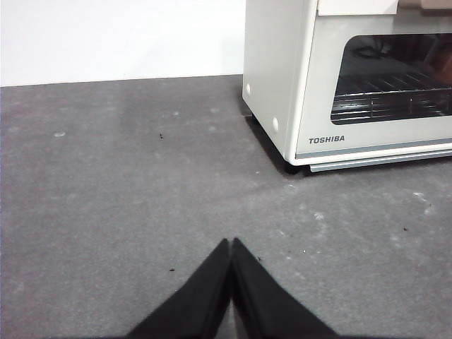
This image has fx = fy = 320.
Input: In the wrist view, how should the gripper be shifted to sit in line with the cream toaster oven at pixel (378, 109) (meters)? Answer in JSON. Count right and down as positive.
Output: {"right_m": 0.155, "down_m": -0.011}
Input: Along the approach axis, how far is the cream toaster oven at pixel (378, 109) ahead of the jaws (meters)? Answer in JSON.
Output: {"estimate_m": 0.237}
